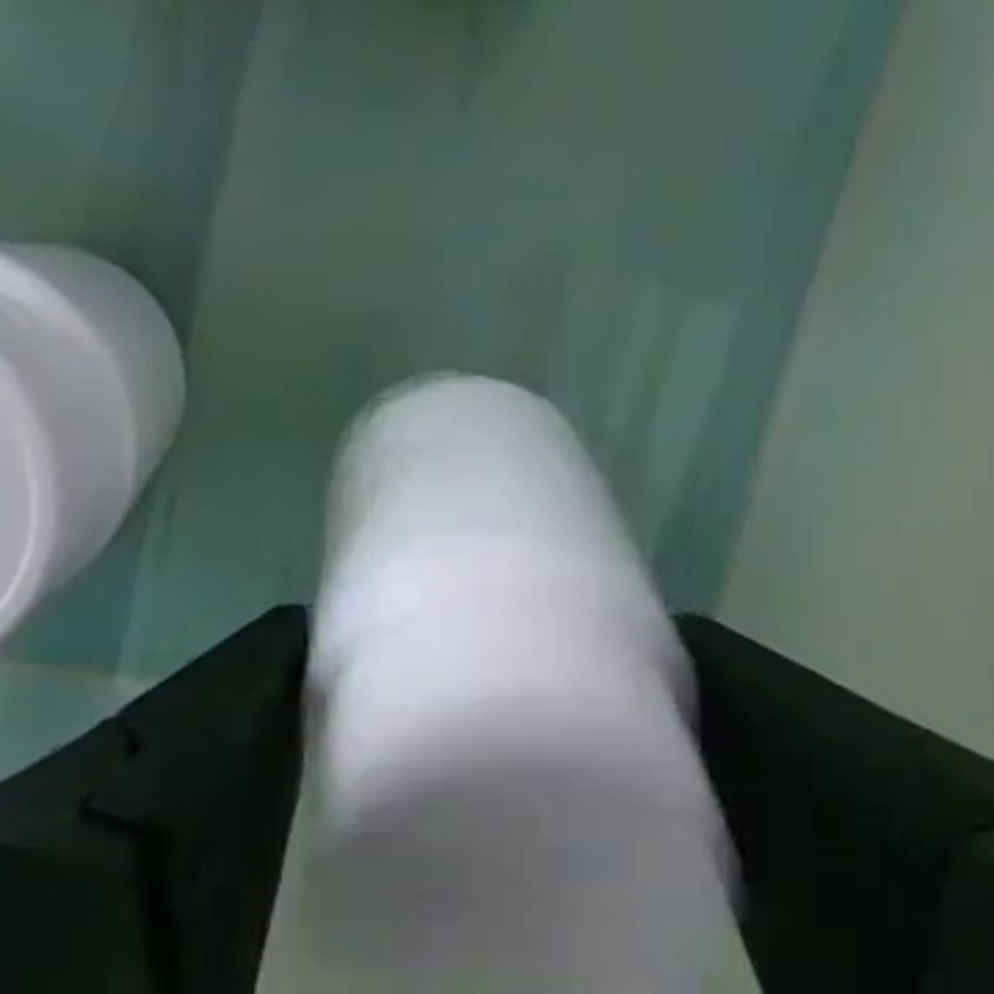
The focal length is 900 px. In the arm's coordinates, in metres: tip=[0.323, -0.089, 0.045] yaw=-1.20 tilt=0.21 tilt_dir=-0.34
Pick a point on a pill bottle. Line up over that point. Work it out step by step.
Pill bottle: pixel (498, 694)
Where the gripper would land: (502, 660)
Error right in the image ≈ -0.007 m
Error up in the image ≈ 0.009 m (measured parallel to the ground, though from here the point appears below the landing spot)
Image right, in the arm's axes = (cos(yaw), sin(yaw)) = (cos(-1.20), sin(-1.20)) = (0.362, -0.932)
Image up, in the arm's axes = (-sin(yaw), cos(yaw)) = (0.932, 0.362)
Move = error right × image right + error up × image up = -0.007 × (0.362, -0.932) + 0.009 × (0.932, 0.362) = (0.006, 0.010) m
Goal = tip + move = (0.323, -0.089) + (0.006, 0.010) = (0.329, -0.079) m
Distance to move = √(0.006² + 0.010²) = 0.012 m
Already lined up (within 0.02 m)? 0.012 < 0.02, so yes
